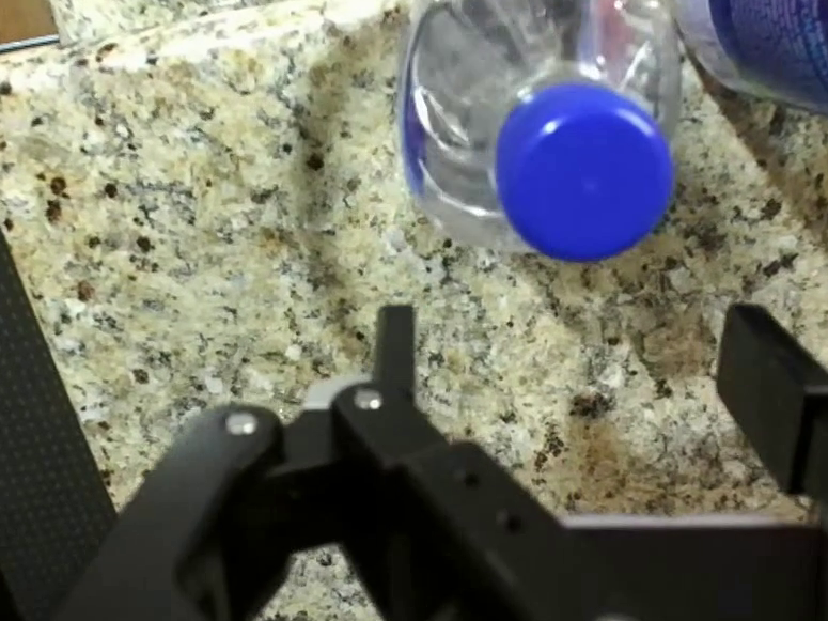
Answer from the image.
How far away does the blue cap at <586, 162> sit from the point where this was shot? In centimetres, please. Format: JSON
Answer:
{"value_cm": 13.0}
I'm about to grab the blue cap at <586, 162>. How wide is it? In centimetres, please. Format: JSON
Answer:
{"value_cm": 2.9}
